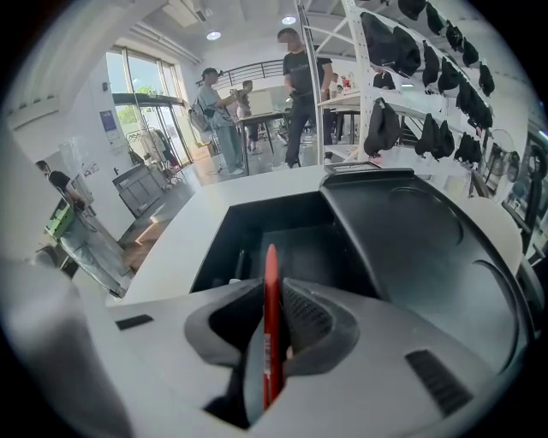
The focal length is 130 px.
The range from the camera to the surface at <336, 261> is 0.129 m.
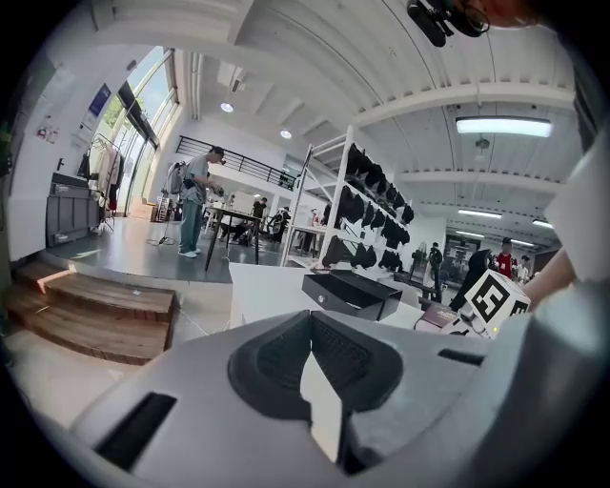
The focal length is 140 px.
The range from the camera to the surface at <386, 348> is 0.054 m.
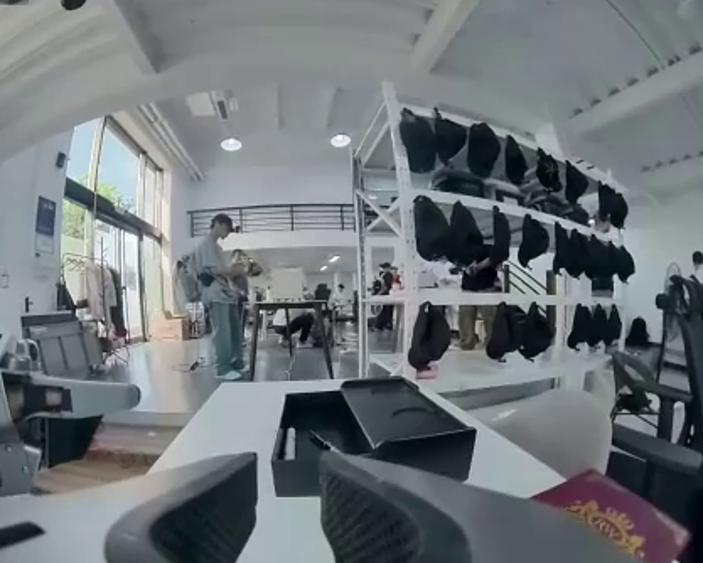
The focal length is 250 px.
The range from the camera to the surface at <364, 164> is 1.584 m.
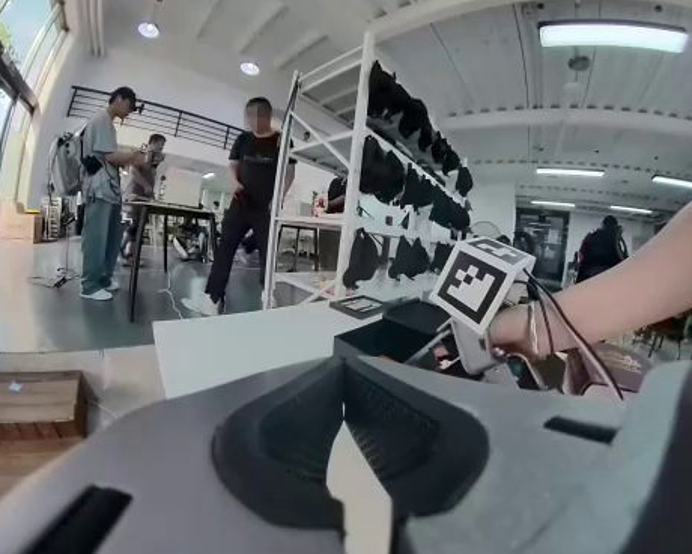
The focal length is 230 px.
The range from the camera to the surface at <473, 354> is 0.192 m.
